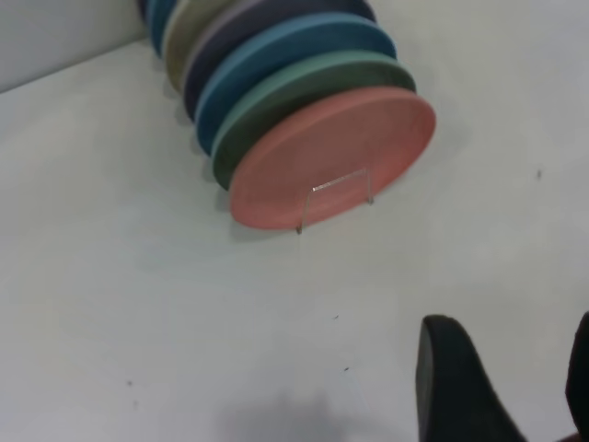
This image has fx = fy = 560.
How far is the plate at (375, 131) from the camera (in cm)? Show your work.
Physical span: about 19.4 cm
Edge pixels: (230, 207), (431, 107)
Span in pixels = sqrt((431 - 230)^2 + (207 - 107)^2) = 225 px
Depth = focal length * physical span / span in pixels = 560 * 19.4 / 225 = 48.3 cm
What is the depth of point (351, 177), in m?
0.560
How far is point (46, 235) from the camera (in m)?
0.594
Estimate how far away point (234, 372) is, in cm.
55.7
